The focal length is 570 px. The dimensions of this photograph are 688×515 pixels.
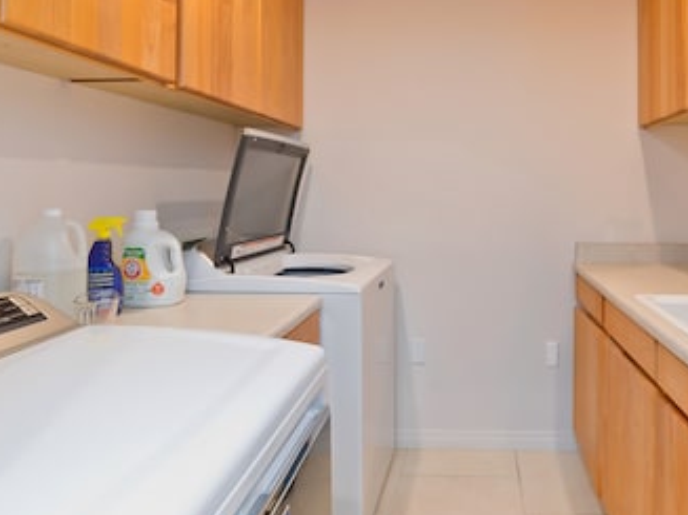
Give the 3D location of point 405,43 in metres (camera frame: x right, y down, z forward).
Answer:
(0.29, -1.03, 2.60)

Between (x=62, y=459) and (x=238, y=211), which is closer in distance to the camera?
(x=62, y=459)

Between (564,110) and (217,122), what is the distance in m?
1.60

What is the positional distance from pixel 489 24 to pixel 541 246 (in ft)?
3.58

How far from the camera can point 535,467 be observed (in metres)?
2.51

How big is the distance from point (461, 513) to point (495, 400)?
1.99 ft

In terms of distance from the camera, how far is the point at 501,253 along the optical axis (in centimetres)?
261

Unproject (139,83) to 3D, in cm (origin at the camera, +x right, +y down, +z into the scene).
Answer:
(-55, -50, 168)

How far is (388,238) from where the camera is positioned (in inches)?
107

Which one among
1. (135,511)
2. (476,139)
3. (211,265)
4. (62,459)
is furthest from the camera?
(476,139)

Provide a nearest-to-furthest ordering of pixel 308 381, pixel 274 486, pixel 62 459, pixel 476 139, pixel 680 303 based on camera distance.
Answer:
pixel 62 459, pixel 274 486, pixel 308 381, pixel 680 303, pixel 476 139

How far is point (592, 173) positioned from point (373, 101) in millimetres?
1097

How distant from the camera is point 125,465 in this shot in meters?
0.72

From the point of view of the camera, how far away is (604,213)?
8.09 feet

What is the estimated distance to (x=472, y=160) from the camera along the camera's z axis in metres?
2.59

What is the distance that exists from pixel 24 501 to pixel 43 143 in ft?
4.05

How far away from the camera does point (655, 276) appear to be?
6.85 feet

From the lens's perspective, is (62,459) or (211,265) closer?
(62,459)

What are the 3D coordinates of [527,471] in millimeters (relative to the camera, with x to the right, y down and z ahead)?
(810, 927, 2484)

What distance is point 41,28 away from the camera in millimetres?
1191

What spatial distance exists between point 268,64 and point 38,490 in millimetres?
1888

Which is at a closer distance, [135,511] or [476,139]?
[135,511]

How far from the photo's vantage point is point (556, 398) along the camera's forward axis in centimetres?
262
